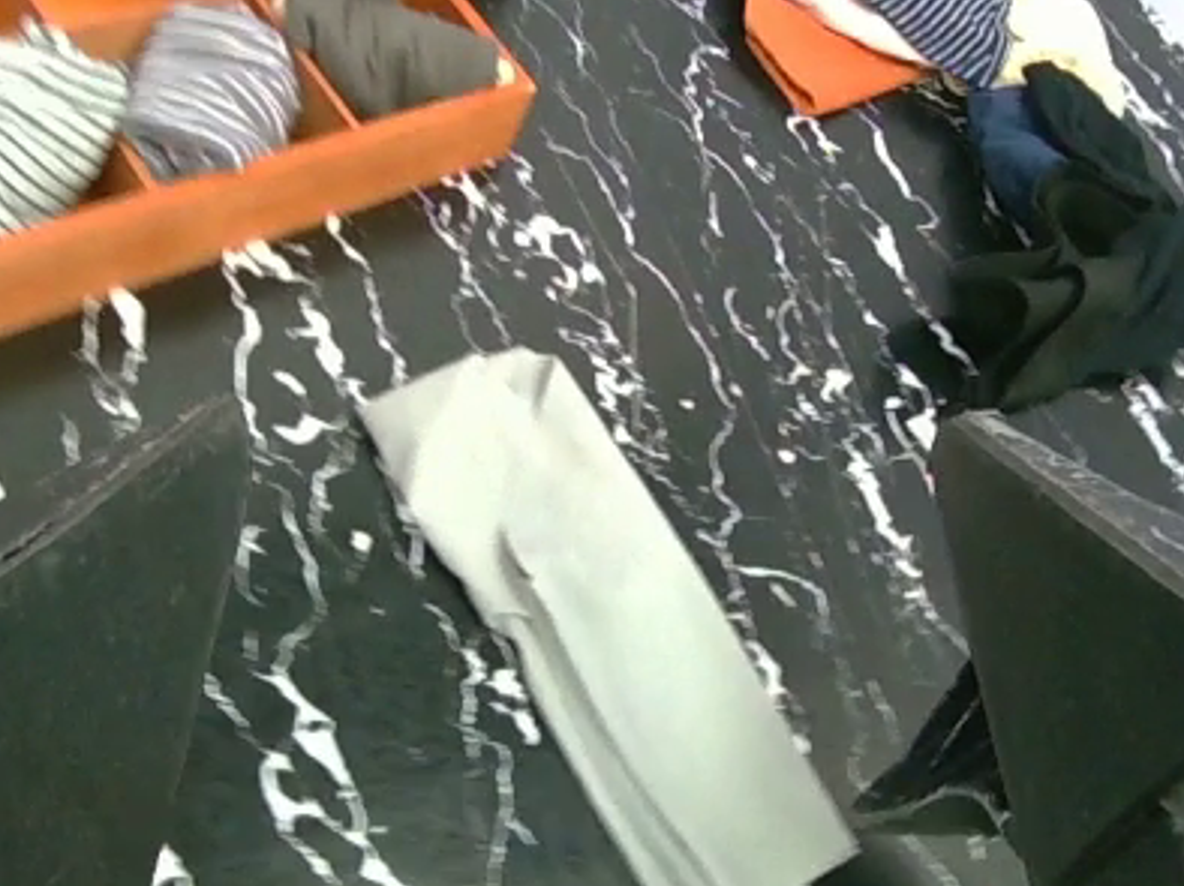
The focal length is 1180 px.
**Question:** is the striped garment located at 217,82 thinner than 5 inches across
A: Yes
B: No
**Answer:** A: Yes

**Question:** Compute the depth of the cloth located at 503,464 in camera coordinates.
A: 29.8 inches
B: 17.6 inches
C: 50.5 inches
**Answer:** B: 17.6 inches

